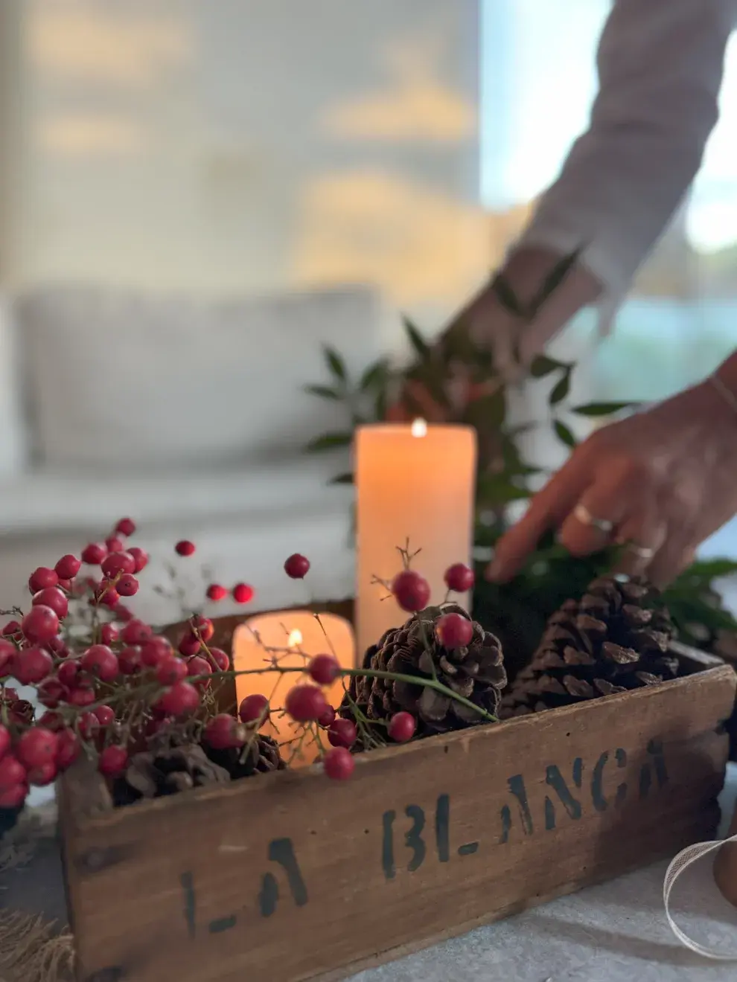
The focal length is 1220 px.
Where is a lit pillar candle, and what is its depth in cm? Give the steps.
Pixel: (411, 509)
Edge pixels: (359, 655), (430, 427)
Span in pixels = √((430 − 359)² + (655 − 427)²) = 239 px
Physical span ≈ 14.3 cm
Depth = focal length × physical span ÷ span in pixels = 1220 × 14.3 ÷ 239 = 73.0 cm
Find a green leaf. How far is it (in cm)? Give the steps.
Pixel: (554, 280)
Edge pixels: (530, 316), (582, 245)
Span in pixels = √((582 − 530)² + (316 − 245)²) = 88 px
Physical span ≈ 6.1 cm
Depth = focal length × physical span ÷ span in pixels = 1220 × 6.1 ÷ 88 = 84.6 cm
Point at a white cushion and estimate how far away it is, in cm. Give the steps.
Pixel: (186, 375)
Edge pixels: (30, 390), (377, 352)
Span in pixels = √((377 − 30)² + (390 − 352)²) = 349 px
Physical span ≈ 53.8 cm
Depth = focal length × physical span ÷ span in pixels = 1220 × 53.8 ÷ 349 = 188.1 cm
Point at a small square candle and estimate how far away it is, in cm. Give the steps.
Pixel: (292, 655)
Edge pixels: (282, 755), (298, 610)
Span in pixels = √((298 − 282)² + (755 − 610)²) = 146 px
Physical span ≈ 8.1 cm
Depth = focal length × physical span ÷ span in pixels = 1220 × 8.1 ÷ 146 = 67.7 cm
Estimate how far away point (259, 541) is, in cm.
149.7
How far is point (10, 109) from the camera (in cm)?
205.7
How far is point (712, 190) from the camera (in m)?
1.693
